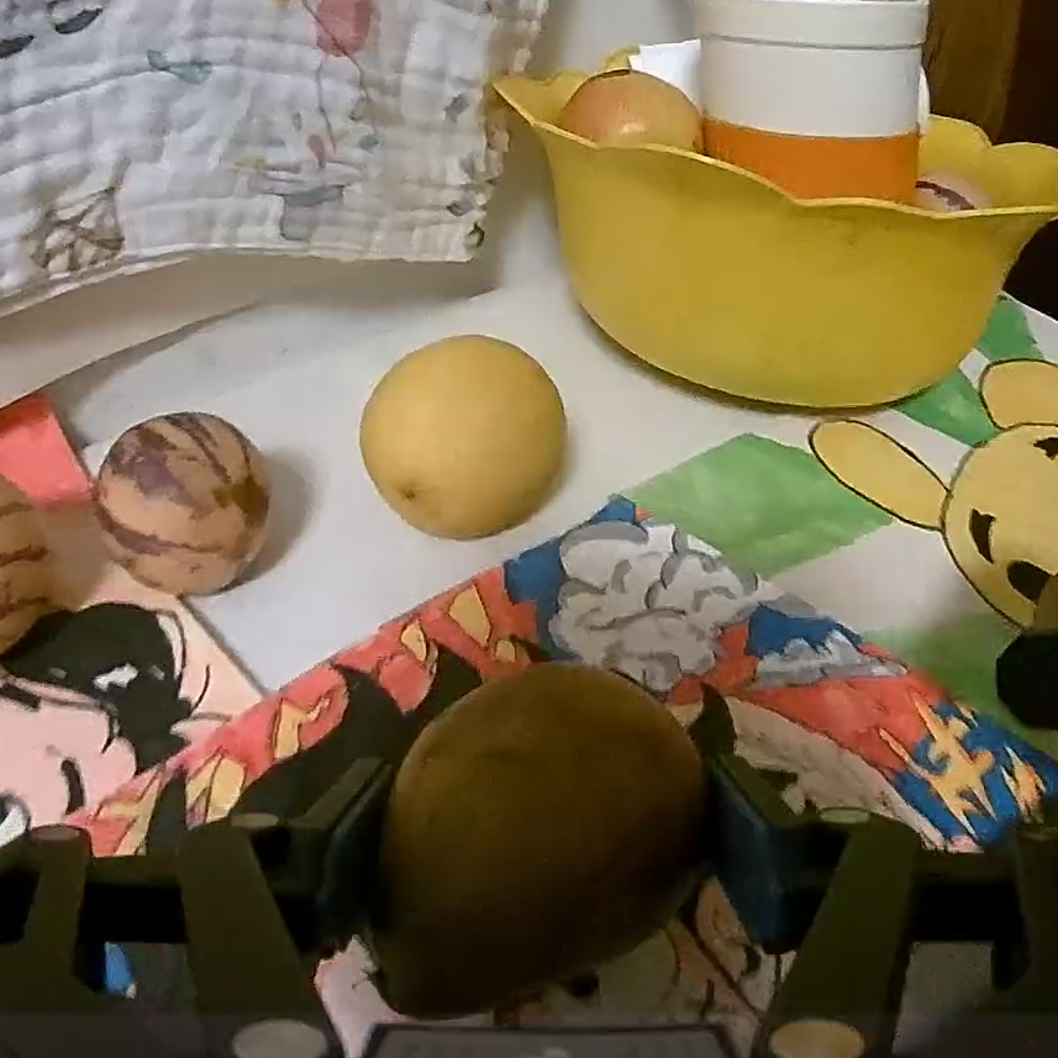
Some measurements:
To stretch a string straight from the camera to one object, which needs the longer string, the plain brown kiwi or the yellow round fruit at (462, 433)?
the yellow round fruit
If a loop walks image rows from top to bottom, which of the yellow round fruit at (462, 433) or the plain brown kiwi does it hit first?
the yellow round fruit
To get the yellow bowl at (800, 293) centred in the shot as soon as possible, should the camera turn left or right?
right
